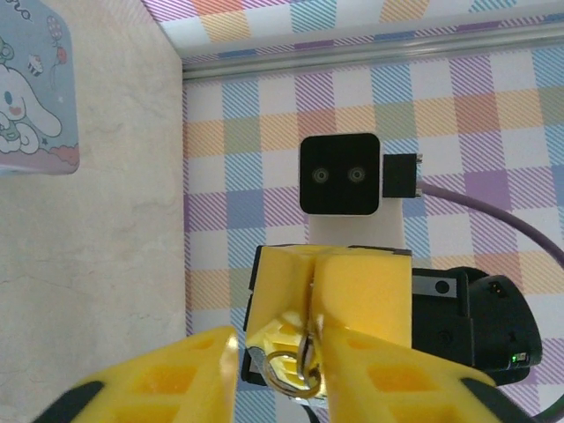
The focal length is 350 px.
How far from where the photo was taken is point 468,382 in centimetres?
6.2

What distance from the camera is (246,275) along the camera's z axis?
776 mm

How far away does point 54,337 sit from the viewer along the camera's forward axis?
0.346 meters

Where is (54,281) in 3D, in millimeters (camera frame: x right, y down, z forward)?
(-228, 71, 351)

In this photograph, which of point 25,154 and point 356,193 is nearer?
point 356,193

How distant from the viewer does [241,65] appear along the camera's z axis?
810mm

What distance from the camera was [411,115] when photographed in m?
0.780

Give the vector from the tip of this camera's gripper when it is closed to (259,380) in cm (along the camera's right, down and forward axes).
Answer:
(-0.9, 4.4, 6.9)

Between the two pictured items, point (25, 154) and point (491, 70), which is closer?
point (25, 154)

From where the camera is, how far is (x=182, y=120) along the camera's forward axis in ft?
2.483

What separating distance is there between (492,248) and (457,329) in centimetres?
69.4

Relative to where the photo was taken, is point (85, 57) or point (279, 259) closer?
point (279, 259)

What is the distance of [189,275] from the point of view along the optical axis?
786mm

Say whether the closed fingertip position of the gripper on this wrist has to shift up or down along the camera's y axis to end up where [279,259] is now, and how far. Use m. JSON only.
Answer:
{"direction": "up", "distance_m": 0.021}

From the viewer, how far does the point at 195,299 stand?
0.778 meters

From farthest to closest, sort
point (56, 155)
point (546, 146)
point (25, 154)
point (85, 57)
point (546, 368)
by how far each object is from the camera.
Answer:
point (546, 146) > point (546, 368) > point (85, 57) > point (56, 155) > point (25, 154)

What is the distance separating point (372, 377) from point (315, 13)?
753mm

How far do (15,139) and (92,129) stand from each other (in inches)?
8.69

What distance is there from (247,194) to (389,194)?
0.641 meters

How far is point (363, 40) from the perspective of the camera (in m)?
0.780

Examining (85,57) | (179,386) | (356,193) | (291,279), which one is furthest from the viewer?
(85,57)

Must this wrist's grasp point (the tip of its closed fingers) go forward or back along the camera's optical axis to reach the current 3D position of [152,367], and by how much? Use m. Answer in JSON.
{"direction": "back", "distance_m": 0.022}

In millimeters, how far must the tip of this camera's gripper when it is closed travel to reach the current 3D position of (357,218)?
100

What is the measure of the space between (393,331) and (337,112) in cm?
76.6

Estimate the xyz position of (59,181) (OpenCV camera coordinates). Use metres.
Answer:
(-0.234, -0.033, 0.369)

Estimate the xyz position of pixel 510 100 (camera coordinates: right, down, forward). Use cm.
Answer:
(51.6, -24.7, 75.6)

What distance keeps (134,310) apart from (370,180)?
17.63 inches
